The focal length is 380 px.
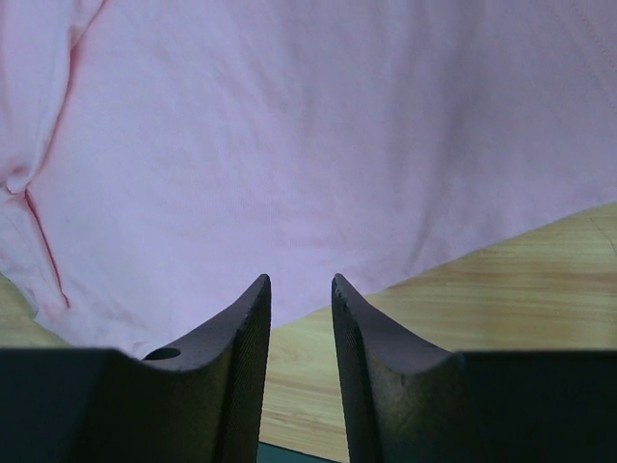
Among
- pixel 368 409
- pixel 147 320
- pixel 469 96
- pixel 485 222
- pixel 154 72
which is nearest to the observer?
pixel 368 409

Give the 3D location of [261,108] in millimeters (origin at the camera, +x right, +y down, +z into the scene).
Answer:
(-24, -68, 208)

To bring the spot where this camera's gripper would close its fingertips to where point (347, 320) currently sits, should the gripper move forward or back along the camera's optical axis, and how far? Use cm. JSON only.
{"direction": "back", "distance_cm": 5.2}

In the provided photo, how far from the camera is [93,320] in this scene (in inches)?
17.36

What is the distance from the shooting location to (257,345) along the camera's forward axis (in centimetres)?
9.8

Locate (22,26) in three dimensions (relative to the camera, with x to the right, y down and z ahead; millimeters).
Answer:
(-183, -132, 240)

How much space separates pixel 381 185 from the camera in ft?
0.677

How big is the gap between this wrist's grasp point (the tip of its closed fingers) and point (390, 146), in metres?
0.089

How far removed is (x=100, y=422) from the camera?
3.1 centimetres

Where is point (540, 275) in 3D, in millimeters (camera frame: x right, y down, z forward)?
(128, 25, 199)

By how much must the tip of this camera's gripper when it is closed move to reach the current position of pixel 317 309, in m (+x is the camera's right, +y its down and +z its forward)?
(0.011, 0.039, 0.132)

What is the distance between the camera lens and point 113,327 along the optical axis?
1.409 feet

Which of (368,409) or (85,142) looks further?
(85,142)

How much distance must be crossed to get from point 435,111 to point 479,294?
4.45 inches

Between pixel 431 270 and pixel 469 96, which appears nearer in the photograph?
pixel 469 96

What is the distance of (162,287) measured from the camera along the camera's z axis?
0.345 m

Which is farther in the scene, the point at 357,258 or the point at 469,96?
the point at 357,258

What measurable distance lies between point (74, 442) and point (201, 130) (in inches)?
8.77

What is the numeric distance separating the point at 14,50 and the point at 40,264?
24.4 centimetres

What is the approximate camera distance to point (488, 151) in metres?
0.176

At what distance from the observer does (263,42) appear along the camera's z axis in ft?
0.616

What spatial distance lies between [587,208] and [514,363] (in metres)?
0.182

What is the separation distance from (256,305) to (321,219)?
0.430 ft

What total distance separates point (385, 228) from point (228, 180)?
0.106m

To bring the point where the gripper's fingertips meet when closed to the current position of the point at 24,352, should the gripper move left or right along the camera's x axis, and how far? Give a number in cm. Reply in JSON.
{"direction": "left", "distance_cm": 2.5}

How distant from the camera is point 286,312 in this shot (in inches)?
11.67

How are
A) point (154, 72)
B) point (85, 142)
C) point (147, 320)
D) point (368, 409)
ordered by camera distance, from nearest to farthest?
1. point (368, 409)
2. point (154, 72)
3. point (85, 142)
4. point (147, 320)
